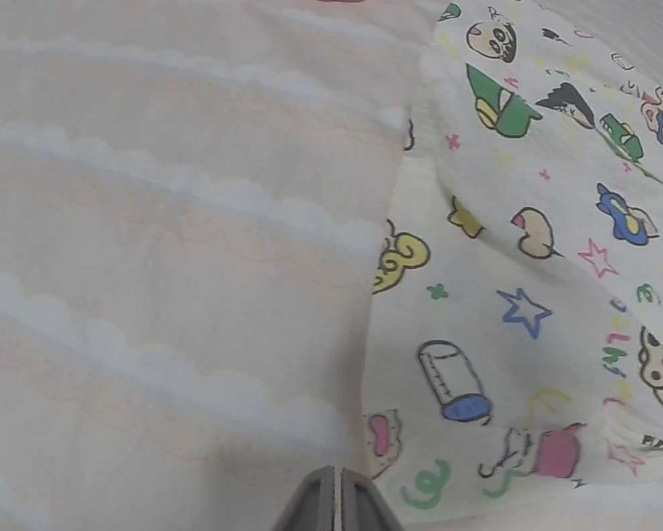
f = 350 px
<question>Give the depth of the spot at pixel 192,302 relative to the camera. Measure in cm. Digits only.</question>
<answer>13</answer>
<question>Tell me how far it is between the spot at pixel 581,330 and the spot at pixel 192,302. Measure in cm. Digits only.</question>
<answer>16</answer>
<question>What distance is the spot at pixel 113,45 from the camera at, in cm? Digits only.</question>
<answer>18</answer>
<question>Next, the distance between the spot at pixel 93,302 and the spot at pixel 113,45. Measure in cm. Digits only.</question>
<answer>18</answer>
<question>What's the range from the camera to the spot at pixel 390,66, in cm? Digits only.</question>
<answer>20</answer>
